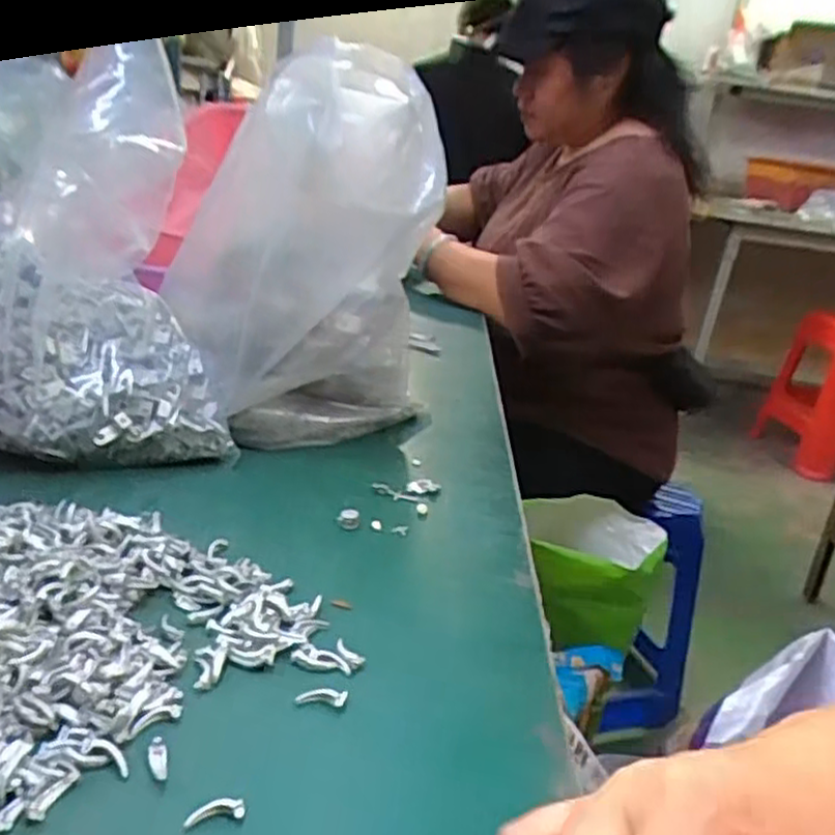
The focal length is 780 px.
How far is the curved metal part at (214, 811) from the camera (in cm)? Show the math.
Edge pixels: (184, 821), (245, 811)
True size: about 2.1 cm
Apparent size = sqrt((245 - 184)^2 + (821 - 811)^2) = 62 px
Distance = focal length * true size / apparent size = 780 * 2.1 / 62 = 26.4 cm
